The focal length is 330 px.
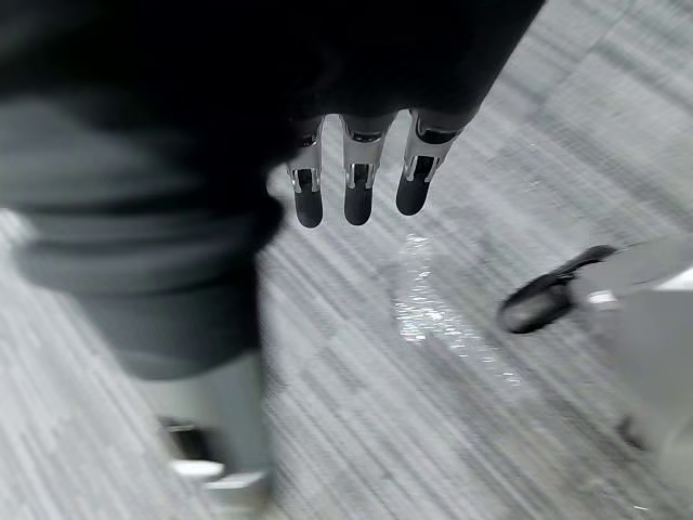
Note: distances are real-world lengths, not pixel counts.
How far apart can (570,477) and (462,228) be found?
0.431m

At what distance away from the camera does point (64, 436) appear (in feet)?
3.312

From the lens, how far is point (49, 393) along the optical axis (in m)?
1.027

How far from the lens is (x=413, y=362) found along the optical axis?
0.597 metres

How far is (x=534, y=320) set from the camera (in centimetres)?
52.3

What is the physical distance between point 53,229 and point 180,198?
4.6 cm

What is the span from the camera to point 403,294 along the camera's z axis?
60.7 cm

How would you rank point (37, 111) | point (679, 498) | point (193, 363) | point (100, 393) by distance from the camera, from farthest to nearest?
point (100, 393), point (679, 498), point (193, 363), point (37, 111)

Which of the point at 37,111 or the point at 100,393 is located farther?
the point at 100,393

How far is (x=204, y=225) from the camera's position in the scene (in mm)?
118

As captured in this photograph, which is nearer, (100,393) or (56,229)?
(56,229)

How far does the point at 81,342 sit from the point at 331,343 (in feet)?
2.536

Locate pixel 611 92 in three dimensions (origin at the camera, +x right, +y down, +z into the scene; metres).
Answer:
(0.412, -0.269, 0.490)

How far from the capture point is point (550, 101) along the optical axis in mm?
518

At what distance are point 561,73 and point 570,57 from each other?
0.080ft

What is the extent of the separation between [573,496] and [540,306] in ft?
0.998

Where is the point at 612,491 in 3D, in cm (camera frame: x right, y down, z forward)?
(42.1, 33.7, 49.4)

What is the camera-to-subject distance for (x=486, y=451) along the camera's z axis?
553 mm

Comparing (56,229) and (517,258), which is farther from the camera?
(517,258)

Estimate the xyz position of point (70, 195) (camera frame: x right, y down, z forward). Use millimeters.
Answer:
(-82, -24, 102)

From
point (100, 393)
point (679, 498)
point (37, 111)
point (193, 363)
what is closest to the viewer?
point (37, 111)

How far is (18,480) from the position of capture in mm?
1168

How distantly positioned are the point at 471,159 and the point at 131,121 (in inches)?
22.31
